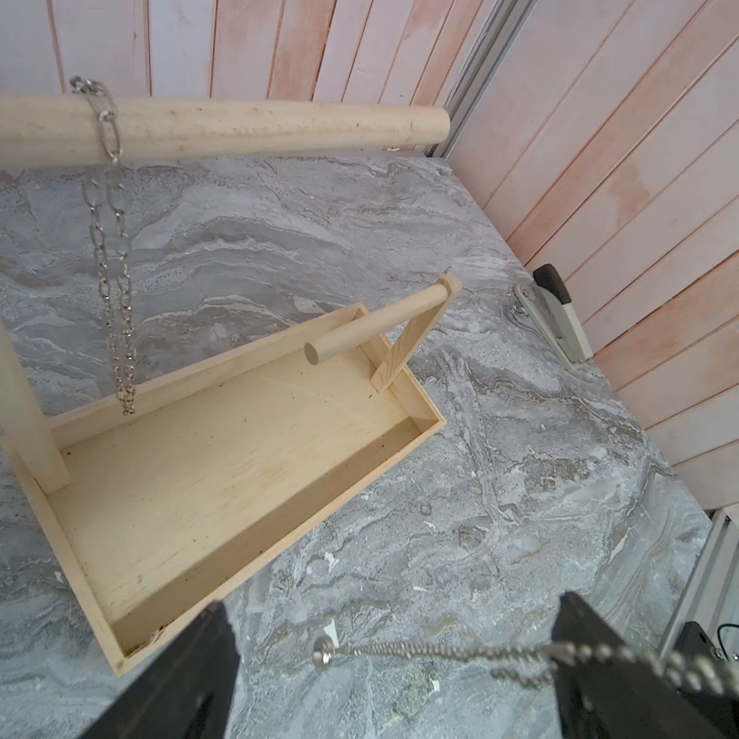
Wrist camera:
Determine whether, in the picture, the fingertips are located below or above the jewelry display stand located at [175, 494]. In the picture, the fingertips are below the jewelry display stand located at [175, 494].
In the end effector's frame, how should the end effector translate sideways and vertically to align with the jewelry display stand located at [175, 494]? The gripper should go 15.9 centimeters left and 12.0 centimeters down.
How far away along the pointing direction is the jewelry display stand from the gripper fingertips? About 17.3 centimeters along the axis.
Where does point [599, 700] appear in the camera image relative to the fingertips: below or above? Point [599, 700] appears below the fingertips in the camera image.
